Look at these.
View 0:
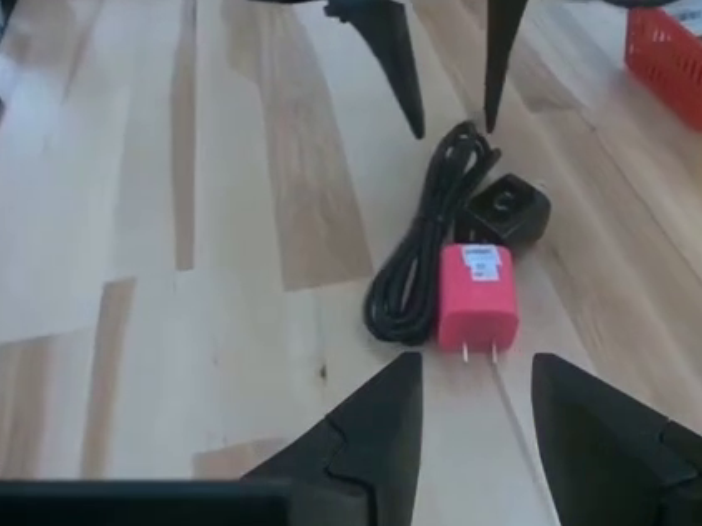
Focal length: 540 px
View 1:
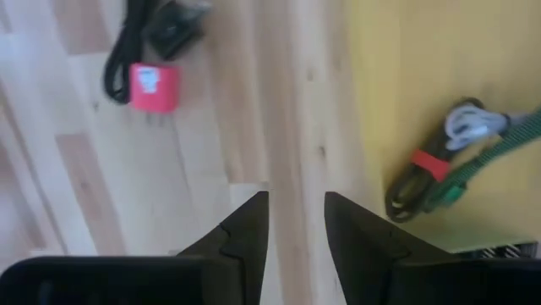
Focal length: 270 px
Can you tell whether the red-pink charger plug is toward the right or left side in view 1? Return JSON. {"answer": "left"}
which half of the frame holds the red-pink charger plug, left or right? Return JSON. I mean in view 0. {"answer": "right"}
